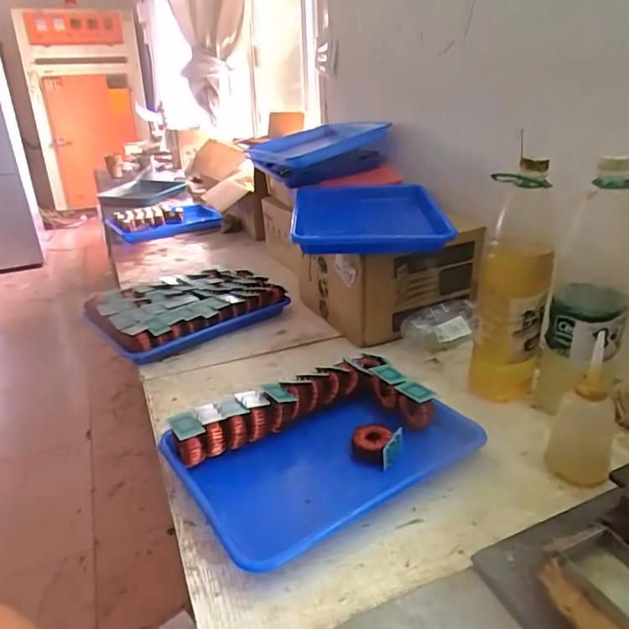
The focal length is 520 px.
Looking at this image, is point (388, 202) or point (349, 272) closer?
point (349, 272)

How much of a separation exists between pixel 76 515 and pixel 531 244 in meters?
1.555

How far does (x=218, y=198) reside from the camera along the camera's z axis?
5.713 ft

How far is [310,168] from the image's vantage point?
3.634 ft

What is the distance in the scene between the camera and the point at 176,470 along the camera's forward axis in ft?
1.951

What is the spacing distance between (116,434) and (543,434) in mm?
1703

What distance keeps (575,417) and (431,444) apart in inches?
6.44

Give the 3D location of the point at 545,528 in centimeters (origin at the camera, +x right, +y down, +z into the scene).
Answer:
(22.1, 20.5, 49.7)

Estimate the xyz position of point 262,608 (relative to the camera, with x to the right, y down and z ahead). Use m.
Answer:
(-0.045, 0.258, 0.456)

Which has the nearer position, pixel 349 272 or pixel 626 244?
pixel 626 244

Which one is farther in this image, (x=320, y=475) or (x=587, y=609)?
(x=320, y=475)

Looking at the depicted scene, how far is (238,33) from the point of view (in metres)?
2.512

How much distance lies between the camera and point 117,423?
2.008 m

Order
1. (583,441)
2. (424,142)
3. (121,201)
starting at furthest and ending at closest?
(121,201)
(424,142)
(583,441)

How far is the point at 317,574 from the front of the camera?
0.482 metres

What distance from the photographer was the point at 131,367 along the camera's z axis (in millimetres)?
2256

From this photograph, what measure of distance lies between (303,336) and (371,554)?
1.560 feet

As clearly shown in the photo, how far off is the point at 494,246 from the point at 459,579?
0.391 metres

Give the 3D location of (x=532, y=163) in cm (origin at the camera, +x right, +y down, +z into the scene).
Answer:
(25.7, -17.8, 61.3)

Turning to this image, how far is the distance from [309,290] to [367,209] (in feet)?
0.663

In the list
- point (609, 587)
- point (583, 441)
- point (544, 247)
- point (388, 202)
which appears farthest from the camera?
point (388, 202)

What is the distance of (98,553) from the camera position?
4.850 ft

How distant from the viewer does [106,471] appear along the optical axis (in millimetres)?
1787
